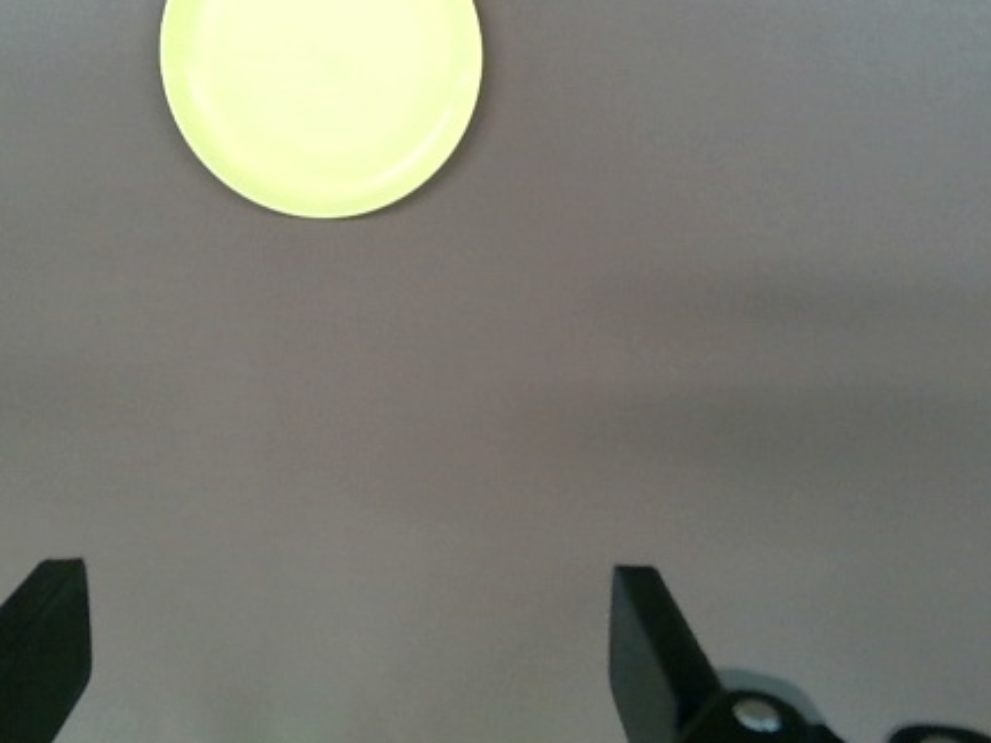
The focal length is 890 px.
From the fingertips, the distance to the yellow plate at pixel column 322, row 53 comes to 399 millimeters.
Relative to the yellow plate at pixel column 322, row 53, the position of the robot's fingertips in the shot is lower.
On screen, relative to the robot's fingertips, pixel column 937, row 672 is lower.
